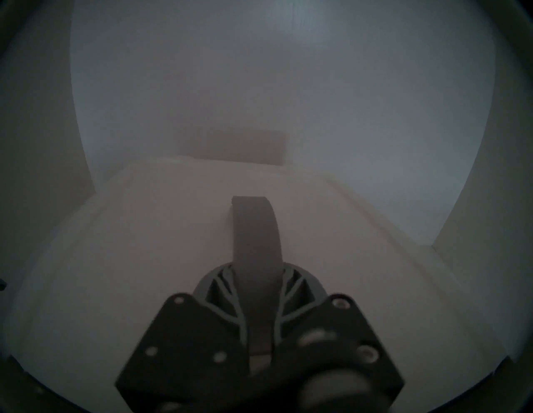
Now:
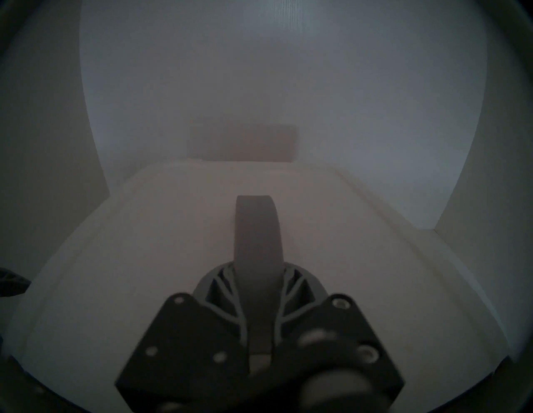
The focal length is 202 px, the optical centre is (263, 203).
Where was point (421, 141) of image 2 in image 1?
[420, 153]
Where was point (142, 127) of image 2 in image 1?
[127, 127]
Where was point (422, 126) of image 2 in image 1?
[422, 137]
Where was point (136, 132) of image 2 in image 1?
[122, 132]
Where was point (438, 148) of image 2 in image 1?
[439, 161]
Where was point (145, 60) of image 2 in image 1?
[131, 59]
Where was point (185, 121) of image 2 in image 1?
[170, 122]
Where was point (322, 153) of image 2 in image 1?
[312, 161]
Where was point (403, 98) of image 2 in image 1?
[402, 106]
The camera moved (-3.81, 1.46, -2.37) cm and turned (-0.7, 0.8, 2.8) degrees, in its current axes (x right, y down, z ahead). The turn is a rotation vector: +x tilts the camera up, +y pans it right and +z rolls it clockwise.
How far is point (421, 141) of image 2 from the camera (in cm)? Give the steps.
Match in image 1: (420, 153)
Lens distortion: too large to triangulate
Estimated depth ≈ 42.9 cm
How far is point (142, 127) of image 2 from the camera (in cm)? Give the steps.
Match in image 1: (127, 127)
Lens distortion: too large to triangulate
Estimated depth ≈ 41.8 cm
